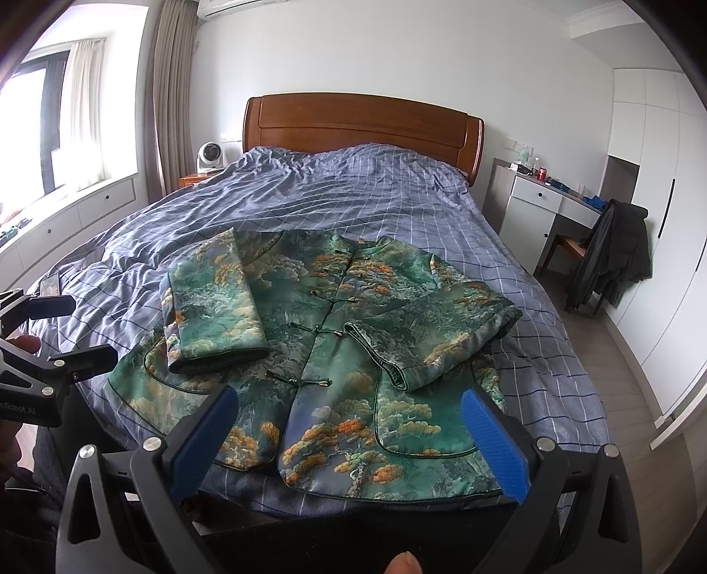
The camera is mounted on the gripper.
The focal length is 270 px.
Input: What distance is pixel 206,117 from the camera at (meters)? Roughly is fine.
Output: Roughly 1.81 meters.
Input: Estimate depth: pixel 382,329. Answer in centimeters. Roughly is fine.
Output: The camera is 39 centimeters from pixel 382,329.
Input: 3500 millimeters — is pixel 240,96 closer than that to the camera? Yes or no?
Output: Yes.
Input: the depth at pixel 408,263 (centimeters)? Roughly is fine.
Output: Estimated at 61 centimeters.
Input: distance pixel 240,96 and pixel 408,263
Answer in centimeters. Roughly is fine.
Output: 228 centimeters or so.
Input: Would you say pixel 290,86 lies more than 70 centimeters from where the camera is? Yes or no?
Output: Yes.
